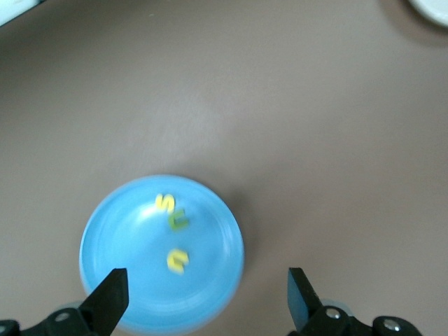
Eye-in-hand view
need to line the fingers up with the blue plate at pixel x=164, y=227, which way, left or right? left
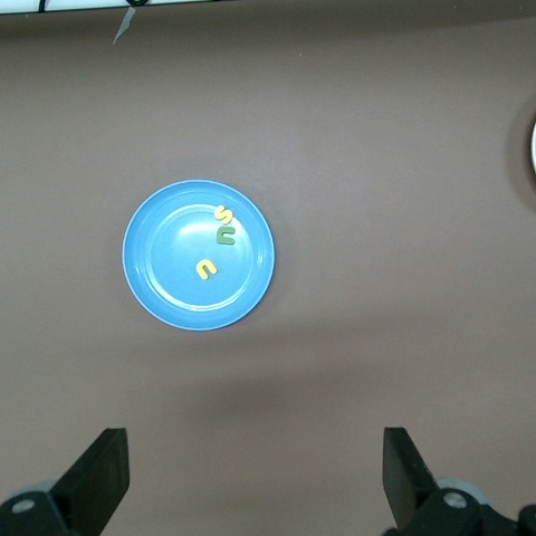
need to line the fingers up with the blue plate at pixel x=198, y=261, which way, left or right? left
